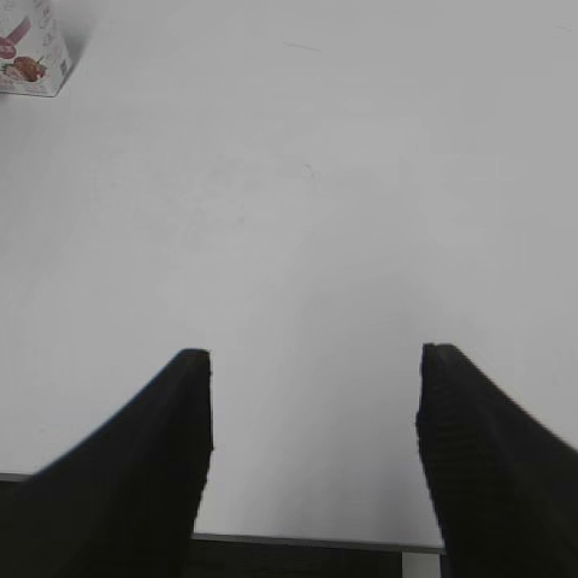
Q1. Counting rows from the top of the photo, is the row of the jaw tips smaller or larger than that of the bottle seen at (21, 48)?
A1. larger

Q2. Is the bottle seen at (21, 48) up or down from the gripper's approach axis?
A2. up

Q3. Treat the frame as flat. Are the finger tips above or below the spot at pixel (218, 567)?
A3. above

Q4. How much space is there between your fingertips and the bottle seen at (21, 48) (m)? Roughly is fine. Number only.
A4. 0.44

